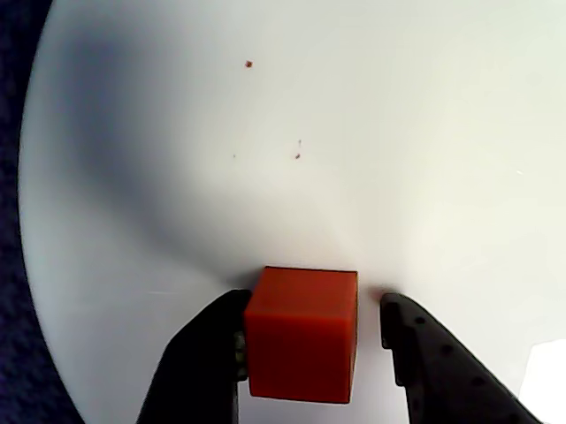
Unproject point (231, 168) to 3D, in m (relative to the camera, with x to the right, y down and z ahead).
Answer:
(-0.019, -0.009, 0.107)

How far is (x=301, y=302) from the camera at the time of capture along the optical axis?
0.095 m

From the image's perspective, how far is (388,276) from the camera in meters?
0.112

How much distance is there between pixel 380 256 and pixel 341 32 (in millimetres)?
51

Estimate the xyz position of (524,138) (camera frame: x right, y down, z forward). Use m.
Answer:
(0.046, -0.016, 0.098)

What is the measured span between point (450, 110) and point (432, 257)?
3.4cm

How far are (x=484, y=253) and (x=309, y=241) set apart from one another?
0.041 meters

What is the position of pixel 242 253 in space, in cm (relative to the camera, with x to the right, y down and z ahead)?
(-1.8, 1.0, 11.3)

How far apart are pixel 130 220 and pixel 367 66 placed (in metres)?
0.067

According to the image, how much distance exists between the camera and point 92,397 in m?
0.130

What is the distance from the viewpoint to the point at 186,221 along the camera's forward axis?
0.365ft

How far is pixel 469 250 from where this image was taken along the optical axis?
0.354 feet

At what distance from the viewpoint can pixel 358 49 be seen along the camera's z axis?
0.315 feet

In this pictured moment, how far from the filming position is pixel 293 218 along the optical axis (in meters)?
0.109

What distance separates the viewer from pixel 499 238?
10.6 cm

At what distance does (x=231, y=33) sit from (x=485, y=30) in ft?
0.180

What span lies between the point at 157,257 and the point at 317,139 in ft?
0.161

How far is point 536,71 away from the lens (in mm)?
93
